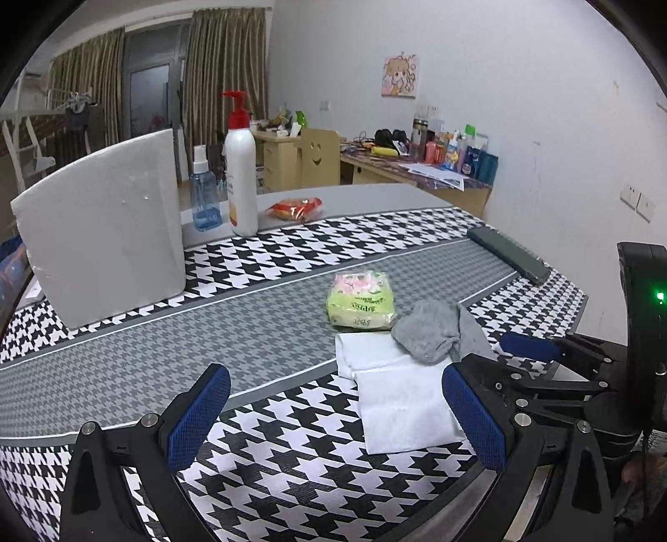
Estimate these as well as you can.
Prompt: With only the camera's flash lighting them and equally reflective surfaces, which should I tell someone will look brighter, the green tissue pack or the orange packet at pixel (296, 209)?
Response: The green tissue pack

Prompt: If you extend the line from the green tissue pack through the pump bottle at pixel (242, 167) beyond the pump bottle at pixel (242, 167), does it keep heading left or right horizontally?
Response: Left

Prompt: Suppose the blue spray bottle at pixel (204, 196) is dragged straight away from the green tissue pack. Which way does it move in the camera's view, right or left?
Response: Left

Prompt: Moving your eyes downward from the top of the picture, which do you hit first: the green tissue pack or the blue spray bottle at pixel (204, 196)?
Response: The blue spray bottle

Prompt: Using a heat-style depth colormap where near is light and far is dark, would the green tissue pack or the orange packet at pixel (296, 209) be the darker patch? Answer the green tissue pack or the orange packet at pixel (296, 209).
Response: The orange packet

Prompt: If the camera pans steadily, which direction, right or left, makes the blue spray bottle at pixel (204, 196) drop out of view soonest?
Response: Right

